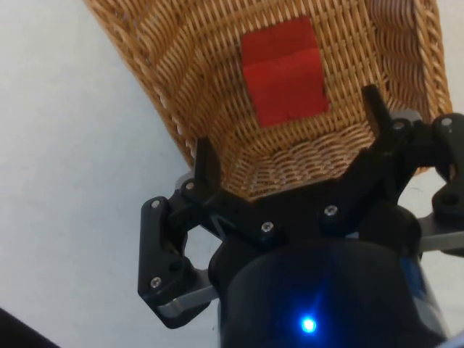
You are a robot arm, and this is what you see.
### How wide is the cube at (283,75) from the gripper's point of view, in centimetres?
5.0 centimetres.

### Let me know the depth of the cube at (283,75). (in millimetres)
281 millimetres.

